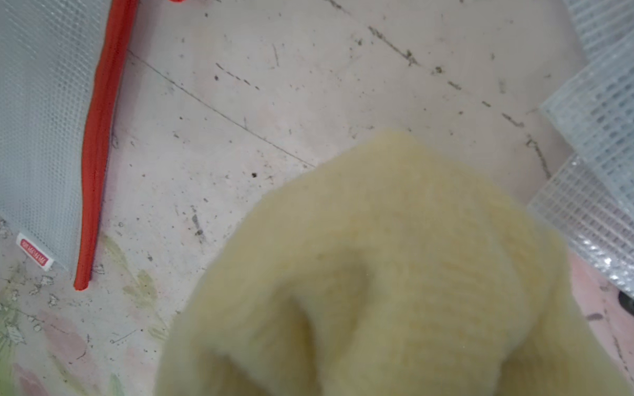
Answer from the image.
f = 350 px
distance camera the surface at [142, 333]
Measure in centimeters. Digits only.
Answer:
28.5
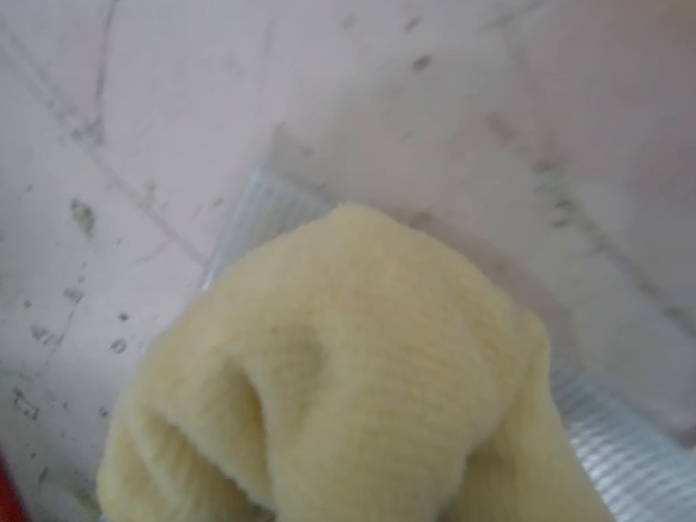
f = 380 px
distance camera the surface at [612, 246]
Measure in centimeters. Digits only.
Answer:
7.8
